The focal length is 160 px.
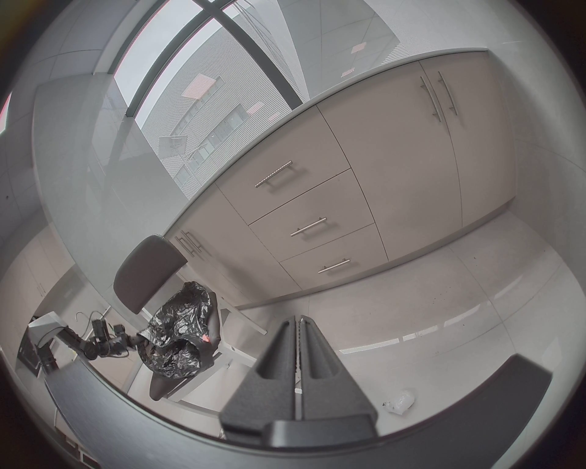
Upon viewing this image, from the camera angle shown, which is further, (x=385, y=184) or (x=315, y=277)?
(x=315, y=277)

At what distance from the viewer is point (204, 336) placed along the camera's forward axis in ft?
1.200

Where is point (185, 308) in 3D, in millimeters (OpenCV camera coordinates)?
(-442, 305, 538)

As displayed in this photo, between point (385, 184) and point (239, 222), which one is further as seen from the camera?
point (239, 222)

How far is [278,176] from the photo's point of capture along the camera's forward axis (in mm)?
511

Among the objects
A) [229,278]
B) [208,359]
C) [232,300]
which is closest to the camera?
[208,359]

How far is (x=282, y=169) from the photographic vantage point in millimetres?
487

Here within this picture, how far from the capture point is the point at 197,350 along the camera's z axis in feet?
1.076

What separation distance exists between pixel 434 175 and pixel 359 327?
25.74 inches

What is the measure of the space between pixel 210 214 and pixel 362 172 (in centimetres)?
62.1

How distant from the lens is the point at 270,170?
503mm

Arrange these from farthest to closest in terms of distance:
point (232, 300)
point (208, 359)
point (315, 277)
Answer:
1. point (232, 300)
2. point (315, 277)
3. point (208, 359)

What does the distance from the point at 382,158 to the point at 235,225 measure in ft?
1.980

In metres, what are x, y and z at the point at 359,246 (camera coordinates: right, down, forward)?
(0.270, 0.048, 0.612)

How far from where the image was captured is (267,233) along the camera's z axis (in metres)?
0.645

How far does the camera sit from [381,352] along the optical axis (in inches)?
17.80

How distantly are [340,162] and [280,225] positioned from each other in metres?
0.317

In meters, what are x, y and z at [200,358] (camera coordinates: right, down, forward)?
(-0.247, 0.329, 0.314)

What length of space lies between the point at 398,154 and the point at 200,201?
0.762 meters

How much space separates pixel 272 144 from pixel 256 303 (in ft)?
3.311

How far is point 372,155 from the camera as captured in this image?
0.423 meters

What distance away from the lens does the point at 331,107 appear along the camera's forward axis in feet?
1.209
